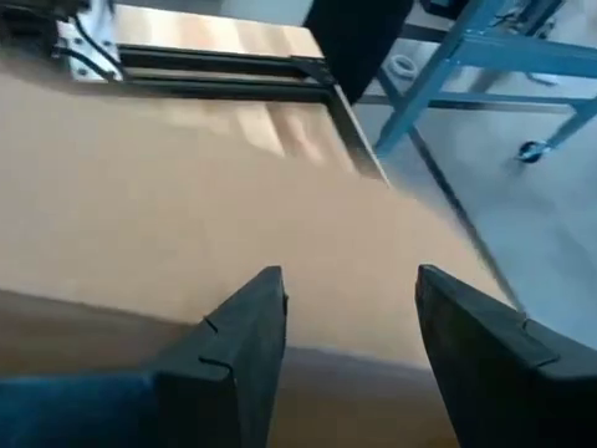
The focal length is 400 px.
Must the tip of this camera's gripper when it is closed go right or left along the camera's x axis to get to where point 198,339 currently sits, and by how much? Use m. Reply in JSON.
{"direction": "left", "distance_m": 0.032}

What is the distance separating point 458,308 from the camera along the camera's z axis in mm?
82

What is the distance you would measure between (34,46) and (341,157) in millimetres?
356

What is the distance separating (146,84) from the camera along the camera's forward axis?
476 mm

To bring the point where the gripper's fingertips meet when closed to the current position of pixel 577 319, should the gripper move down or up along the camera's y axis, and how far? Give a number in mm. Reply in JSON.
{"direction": "down", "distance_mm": 407}

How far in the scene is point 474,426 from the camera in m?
0.076

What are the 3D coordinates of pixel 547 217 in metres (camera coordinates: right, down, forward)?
(1.316, -0.036, 2.062)

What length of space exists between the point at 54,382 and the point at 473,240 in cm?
195.4

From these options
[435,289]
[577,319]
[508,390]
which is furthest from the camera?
[577,319]

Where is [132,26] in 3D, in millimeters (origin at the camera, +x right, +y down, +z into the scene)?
(-216, -258, 533)

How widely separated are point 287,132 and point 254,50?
0.158m

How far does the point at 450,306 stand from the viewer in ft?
0.277

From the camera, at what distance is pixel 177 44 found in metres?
0.540

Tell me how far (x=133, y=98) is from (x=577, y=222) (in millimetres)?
2388

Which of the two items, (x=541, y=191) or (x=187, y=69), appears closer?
(x=187, y=69)

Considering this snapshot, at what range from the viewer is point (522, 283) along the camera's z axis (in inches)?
69.39

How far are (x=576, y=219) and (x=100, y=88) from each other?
241.7cm

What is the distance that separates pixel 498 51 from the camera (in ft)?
4.031

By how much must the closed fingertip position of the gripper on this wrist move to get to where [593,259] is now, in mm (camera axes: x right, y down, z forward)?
(1502, 163, 1883)

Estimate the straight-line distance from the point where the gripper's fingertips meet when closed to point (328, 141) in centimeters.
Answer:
44.4

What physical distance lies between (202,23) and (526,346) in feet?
2.059

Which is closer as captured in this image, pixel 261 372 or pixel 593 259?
pixel 261 372

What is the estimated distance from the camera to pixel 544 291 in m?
1.772

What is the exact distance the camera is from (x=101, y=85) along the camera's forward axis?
45.9cm

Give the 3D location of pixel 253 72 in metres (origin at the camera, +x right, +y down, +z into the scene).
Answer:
(-0.061, -0.206, 0.552)

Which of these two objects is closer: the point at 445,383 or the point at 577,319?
the point at 445,383

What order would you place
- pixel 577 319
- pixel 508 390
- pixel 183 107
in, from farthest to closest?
pixel 577 319 > pixel 183 107 > pixel 508 390
